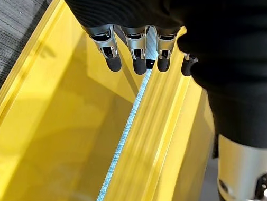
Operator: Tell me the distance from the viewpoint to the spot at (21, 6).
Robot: About 59.3 cm
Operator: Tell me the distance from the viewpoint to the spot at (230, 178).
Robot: About 6.8 cm
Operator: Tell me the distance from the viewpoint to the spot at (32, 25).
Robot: About 62.1 cm
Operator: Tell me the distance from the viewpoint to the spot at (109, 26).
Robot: About 11.0 cm
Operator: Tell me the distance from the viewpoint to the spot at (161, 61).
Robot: About 17.5 cm
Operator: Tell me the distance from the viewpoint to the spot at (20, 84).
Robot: About 36.2 cm
